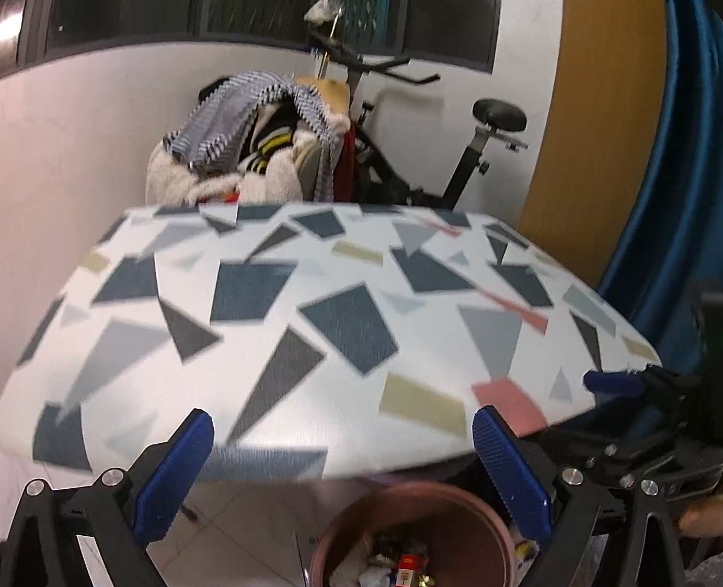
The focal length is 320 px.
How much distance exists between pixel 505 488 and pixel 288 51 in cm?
173.3

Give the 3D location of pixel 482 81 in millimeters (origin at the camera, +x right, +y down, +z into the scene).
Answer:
(539, -931, 1113)

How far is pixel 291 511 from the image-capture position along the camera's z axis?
57.9 centimetres

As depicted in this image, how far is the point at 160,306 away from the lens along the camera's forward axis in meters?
0.349

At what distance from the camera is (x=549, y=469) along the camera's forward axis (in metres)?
0.072

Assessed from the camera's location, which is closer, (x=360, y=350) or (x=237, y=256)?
(x=360, y=350)

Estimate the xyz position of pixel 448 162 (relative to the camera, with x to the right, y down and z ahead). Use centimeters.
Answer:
(40.6, -60.7, 136.3)

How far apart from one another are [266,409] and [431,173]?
1.407 metres

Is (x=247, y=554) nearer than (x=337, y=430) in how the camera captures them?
No

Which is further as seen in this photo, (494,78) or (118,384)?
(494,78)

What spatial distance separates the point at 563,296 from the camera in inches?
20.14

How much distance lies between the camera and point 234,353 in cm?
30.8

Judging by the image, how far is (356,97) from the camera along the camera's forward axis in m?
1.428

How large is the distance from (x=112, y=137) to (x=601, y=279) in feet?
5.123

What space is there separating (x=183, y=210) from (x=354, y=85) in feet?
3.092

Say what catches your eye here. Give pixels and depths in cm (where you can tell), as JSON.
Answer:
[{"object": "geometric patterned cloth", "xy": [322, 325], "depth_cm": 36.3}, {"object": "round brown trash bin", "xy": [474, 561], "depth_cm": 33.7}, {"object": "exercise bike", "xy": [469, 153], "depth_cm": 106.5}, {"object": "red packet", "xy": [403, 579], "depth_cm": 36.1}, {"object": "blue curtain", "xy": [699, 179]}]

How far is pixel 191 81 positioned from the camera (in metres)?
0.900

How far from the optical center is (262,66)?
3.742 ft
